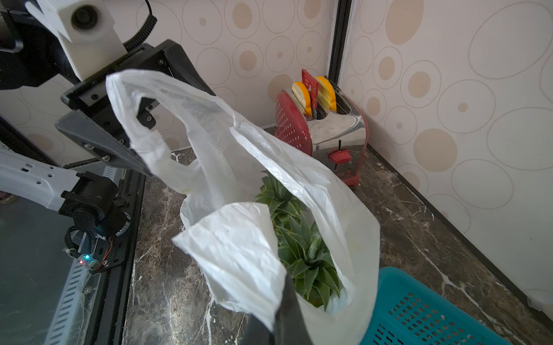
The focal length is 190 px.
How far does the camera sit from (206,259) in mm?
70

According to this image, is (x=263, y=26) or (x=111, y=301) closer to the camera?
(x=111, y=301)

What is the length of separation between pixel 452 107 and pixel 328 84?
0.28 meters

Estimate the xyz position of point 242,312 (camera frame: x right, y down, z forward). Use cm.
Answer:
(-6.3, 24.7, 36.2)

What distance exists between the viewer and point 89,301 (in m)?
0.38

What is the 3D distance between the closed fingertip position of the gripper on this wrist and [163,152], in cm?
12.9

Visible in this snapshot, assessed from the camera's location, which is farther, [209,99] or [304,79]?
[304,79]

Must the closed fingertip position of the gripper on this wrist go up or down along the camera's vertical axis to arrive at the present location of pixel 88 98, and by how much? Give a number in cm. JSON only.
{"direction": "up", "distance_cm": 11.5}

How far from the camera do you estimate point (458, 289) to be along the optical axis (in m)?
0.37

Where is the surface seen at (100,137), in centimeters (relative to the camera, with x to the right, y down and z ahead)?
(-15.2, -2.8, 16.7)

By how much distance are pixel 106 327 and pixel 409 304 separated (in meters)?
0.53

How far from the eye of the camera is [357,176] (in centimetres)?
51.7

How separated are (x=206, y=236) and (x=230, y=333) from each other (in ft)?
1.20

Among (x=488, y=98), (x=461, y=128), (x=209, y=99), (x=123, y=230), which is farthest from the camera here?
(x=123, y=230)

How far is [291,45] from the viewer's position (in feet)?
2.14

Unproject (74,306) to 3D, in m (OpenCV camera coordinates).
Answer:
(-0.393, 0.247, 0.376)

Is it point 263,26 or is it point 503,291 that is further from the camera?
point 263,26

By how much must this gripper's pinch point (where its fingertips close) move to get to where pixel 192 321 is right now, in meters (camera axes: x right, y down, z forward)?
(-0.155, 0.209, 0.261)

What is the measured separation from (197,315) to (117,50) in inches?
15.90

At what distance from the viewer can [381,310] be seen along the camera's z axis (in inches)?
13.29

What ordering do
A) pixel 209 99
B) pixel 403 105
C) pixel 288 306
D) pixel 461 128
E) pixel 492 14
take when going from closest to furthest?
1. pixel 288 306
2. pixel 209 99
3. pixel 492 14
4. pixel 461 128
5. pixel 403 105

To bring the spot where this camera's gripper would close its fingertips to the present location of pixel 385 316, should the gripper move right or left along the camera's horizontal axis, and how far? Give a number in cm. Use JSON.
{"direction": "right", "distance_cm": 19.2}

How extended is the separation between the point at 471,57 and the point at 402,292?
42.9 cm

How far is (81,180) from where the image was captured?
0.39 meters

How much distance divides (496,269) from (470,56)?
1.345 feet

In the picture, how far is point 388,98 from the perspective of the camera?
22.58 inches

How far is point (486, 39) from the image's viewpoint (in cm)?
34.6
